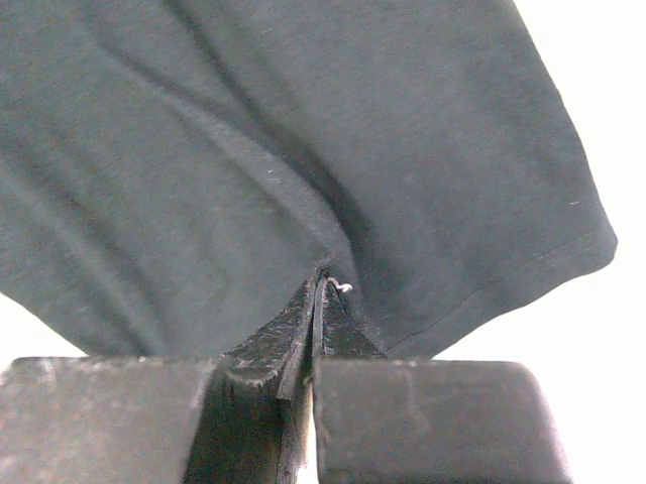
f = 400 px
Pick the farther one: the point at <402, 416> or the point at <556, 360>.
The point at <556, 360>

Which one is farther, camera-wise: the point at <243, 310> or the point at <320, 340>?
The point at <243, 310>

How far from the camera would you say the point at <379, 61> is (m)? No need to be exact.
0.14 m

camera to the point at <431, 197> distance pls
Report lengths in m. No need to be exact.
0.16 m

